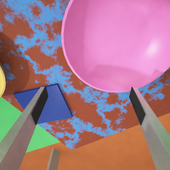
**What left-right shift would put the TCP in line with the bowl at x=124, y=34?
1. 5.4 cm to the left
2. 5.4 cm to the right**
2

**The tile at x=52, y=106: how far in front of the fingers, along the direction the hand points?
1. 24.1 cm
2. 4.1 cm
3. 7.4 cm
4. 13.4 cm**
3

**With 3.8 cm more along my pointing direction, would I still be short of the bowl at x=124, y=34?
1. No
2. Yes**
2

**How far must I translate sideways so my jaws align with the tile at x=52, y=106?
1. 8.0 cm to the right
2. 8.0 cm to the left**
2

